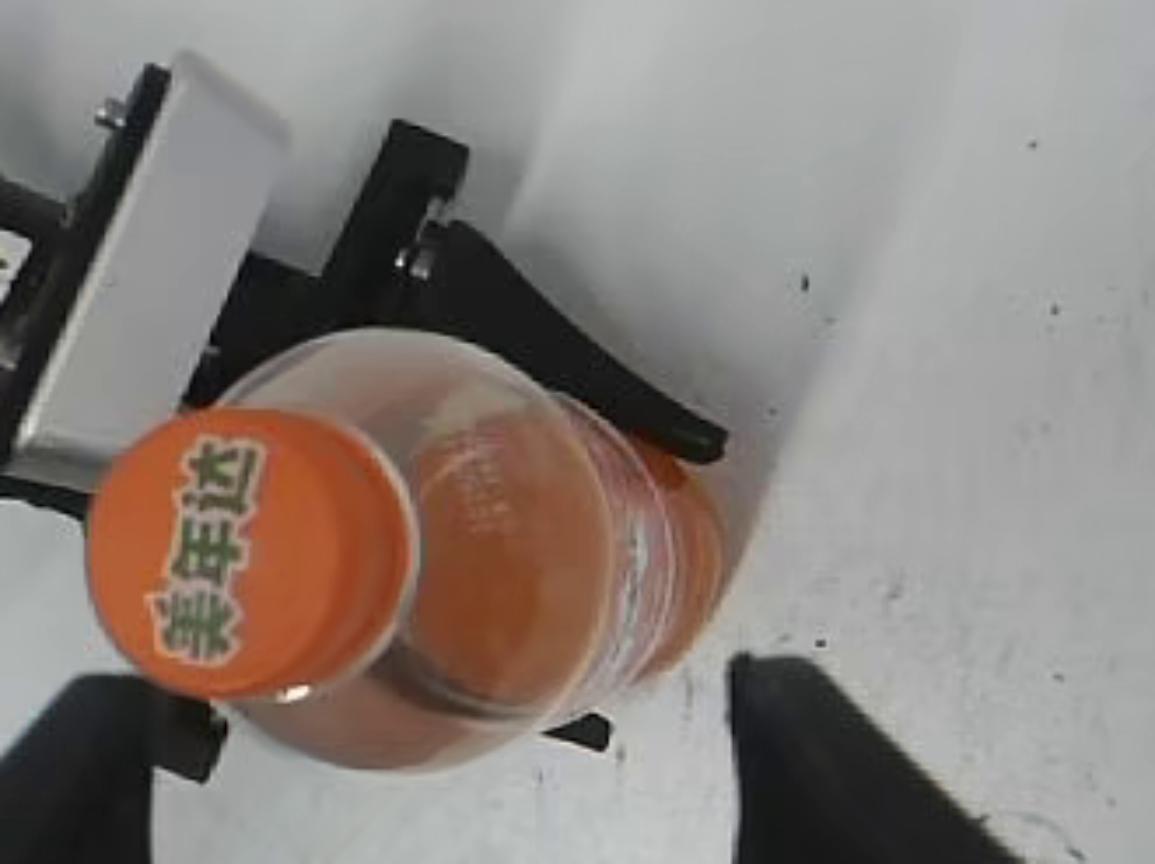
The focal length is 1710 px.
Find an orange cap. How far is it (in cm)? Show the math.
Pixel: (250, 529)
Edge pixels: (89, 554), (414, 554)
Size in pixels = 414 − 89 = 325 px
True size ≈ 3.3 cm
Distance from the camera = focal length × true size ÷ size in pixels = 1710 × 3.3 ÷ 325 = 17.4 cm
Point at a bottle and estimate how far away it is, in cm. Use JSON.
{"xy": [397, 554], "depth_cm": 17.5}
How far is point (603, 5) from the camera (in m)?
0.41
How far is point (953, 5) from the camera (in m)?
0.39
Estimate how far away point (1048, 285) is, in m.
0.38
